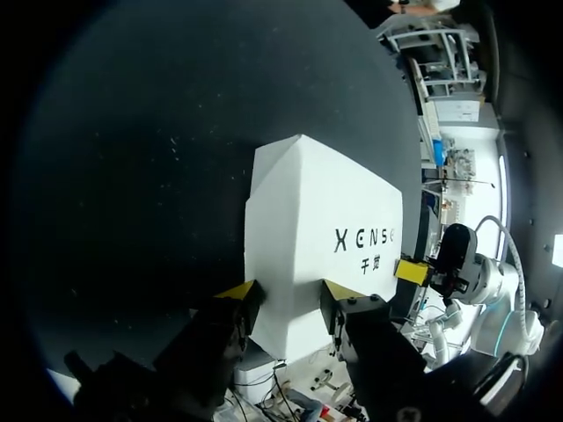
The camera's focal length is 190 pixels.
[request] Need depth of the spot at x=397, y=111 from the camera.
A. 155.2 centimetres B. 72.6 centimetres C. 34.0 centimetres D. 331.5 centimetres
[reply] C.
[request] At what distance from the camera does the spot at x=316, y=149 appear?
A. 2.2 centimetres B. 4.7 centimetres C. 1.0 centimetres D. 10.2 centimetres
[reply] D.
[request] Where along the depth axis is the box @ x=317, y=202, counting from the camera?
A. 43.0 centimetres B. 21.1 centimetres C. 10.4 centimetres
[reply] C.
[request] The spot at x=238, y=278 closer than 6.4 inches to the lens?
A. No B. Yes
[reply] B.
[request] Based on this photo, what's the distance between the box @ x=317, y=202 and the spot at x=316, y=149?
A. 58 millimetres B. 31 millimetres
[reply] B.
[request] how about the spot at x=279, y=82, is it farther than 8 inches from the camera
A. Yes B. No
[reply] B.
